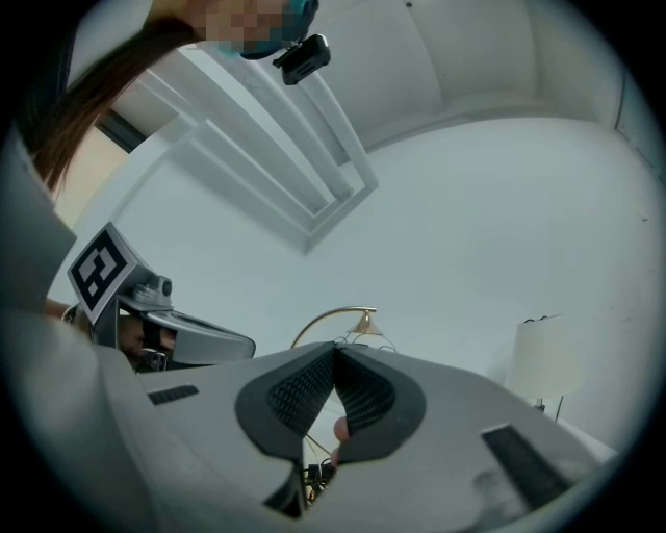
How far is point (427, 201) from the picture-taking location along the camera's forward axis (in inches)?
27.53

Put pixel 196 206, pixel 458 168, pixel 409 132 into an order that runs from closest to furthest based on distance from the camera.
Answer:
1. pixel 196 206
2. pixel 458 168
3. pixel 409 132

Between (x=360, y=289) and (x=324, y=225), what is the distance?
0.546m

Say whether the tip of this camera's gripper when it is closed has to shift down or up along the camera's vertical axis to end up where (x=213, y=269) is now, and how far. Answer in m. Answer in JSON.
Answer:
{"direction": "up", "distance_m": 0.037}

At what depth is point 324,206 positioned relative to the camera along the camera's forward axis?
1147mm

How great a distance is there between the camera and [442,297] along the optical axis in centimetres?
51.2

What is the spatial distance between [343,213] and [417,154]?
0.668 meters

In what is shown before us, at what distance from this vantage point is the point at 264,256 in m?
0.780

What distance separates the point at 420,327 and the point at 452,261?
286 millimetres

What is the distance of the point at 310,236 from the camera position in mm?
1068

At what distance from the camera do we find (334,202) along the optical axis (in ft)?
3.600

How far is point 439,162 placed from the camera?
0.742m

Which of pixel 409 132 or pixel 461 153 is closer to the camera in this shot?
pixel 461 153

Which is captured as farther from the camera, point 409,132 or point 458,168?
point 409,132

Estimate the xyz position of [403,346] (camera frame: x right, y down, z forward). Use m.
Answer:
(0.256, 0.302, 0.521)

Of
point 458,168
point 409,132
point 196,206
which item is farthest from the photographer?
point 409,132

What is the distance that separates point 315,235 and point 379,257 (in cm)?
49.3

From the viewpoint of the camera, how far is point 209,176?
559 millimetres

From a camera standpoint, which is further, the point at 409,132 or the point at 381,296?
the point at 409,132

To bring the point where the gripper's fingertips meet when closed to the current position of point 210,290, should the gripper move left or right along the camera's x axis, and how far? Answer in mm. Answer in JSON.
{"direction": "left", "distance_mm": 495}

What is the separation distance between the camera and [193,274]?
48.4 centimetres

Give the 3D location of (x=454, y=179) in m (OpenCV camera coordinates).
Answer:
(0.637, -0.458, 0.654)

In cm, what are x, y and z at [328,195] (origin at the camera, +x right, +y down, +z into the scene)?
(-4.9, -52.8, 111.7)

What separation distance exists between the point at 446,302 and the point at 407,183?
0.691m

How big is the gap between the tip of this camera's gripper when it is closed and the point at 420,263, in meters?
0.624

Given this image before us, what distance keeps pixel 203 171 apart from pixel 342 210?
2.681 feet

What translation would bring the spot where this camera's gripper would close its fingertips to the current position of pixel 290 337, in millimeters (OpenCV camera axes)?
(-229, 337, 675)
